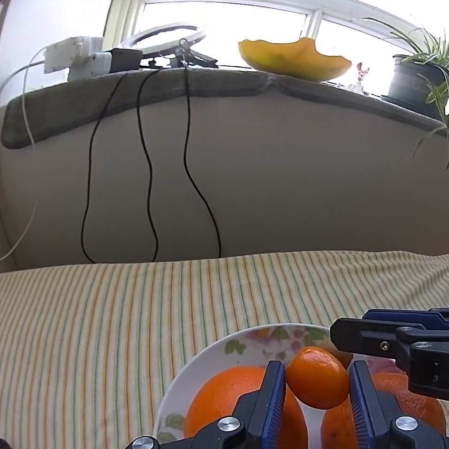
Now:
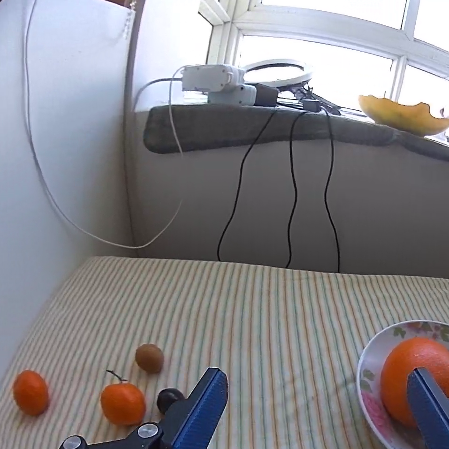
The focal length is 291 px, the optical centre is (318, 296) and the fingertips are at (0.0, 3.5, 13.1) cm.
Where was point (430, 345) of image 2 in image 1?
[253, 376]
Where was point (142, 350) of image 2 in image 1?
out of view
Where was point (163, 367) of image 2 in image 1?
out of view
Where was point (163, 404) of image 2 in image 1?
out of view
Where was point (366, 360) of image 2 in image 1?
[171, 401]
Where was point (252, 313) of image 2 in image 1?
[72, 332]
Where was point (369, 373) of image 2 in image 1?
[178, 419]
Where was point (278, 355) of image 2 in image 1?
[93, 388]
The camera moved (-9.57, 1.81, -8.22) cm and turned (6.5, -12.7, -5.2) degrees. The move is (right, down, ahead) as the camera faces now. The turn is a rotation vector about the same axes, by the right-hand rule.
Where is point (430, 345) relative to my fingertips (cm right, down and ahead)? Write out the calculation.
Same point in image 1: (253, 376)
Lens distortion: too large to triangulate
Estimated depth: about 21.1 cm
Right of the camera: about 8.7 cm
Down from the camera: about 3.8 cm
Offset = (right, down, depth) - fingertips = (8.7, 3.8, 21.1) - (0.0, 3.5, 13.1) = (8.7, 0.3, 8.0) cm
Between the fingers? no
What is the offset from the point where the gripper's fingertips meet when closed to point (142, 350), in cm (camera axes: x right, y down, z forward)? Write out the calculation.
Same point in image 1: out of view, so can't triangulate
Estimated depth: about 21.0 cm
Right of the camera: about -14.9 cm
Down from the camera: about 4.6 cm
Offset = (right, down, depth) - fingertips = (-14.9, 4.6, 21.0) - (0.0, 3.5, 13.1) = (-14.9, 1.1, 7.9) cm
Between the fingers? no
